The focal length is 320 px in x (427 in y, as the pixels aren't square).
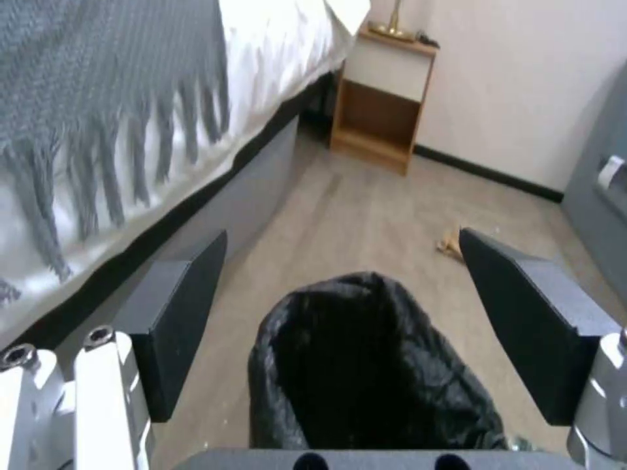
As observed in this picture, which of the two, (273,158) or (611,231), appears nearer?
(273,158)

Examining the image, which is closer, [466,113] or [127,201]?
[127,201]

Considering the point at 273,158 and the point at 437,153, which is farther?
the point at 437,153

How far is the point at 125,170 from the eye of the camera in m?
0.376

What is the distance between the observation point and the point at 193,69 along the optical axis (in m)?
0.462

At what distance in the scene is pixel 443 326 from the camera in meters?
0.875

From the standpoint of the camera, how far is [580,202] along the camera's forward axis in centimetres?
148.5

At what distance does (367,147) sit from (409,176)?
0.785ft

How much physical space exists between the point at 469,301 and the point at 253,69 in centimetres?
79.5

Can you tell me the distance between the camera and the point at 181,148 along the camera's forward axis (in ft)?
1.493

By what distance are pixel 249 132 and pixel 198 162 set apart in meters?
0.227

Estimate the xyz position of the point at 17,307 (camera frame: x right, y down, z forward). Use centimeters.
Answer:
(-27.5, 4.8, 29.3)

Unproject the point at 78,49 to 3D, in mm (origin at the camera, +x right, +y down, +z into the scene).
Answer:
(-227, -135, 303)

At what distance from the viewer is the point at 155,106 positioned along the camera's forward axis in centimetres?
40.3

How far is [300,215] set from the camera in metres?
1.146

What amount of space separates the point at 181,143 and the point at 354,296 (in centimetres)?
29.3

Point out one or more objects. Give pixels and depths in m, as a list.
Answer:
- bin (365, 372): 0.456 m

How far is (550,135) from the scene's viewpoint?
1626 millimetres
